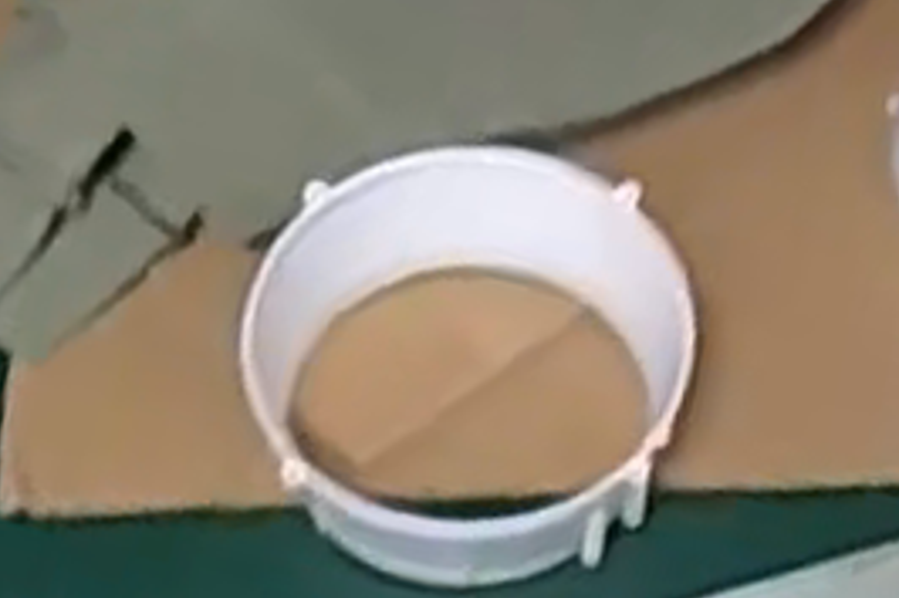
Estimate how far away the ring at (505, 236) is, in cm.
71.9
